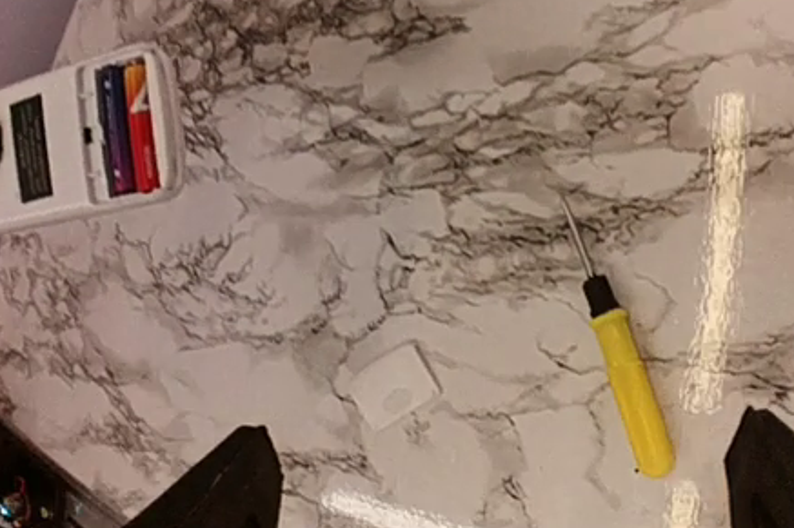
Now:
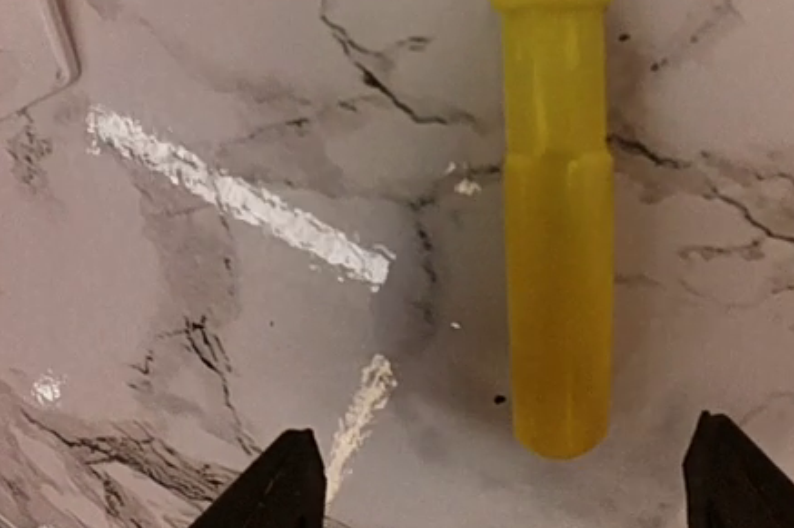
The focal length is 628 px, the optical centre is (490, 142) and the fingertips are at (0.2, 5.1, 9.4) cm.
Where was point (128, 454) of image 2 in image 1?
out of view
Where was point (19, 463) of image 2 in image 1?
out of view
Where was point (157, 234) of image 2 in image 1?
[486, 447]
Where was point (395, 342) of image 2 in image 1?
[591, 459]
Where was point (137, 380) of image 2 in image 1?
[478, 519]
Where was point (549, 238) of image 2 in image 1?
[626, 391]
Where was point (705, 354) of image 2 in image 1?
[709, 426]
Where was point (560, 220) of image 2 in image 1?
[627, 388]
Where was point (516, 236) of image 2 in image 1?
[617, 395]
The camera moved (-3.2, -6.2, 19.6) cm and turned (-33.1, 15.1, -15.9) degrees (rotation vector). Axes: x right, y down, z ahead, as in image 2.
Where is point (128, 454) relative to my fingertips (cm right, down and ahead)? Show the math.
In image 1: out of view, so can't triangulate
Depth ≈ 12.9 cm
Right of the camera ≈ -9.3 cm
Down from the camera ≈ 8.0 cm
From the fingertips = (right, down, depth) − fingertips = (-9.3, 8.0, 12.9) − (0.2, 5.1, 9.4) = (-9.5, 2.9, 3.5) cm
Would closing now pinch that exact spot? no
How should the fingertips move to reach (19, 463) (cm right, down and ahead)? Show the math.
In image 1: out of view, so can't triangulate
Depth ≈ 13.8 cm
Right of the camera ≈ -14.6 cm
Down from the camera ≈ 9.9 cm
From the fingertips = (right, down, depth) − fingertips = (-14.6, 9.9, 13.8) − (0.2, 5.1, 9.4) = (-14.8, 4.8, 4.4) cm
Would closing now pinch that exact spot? no
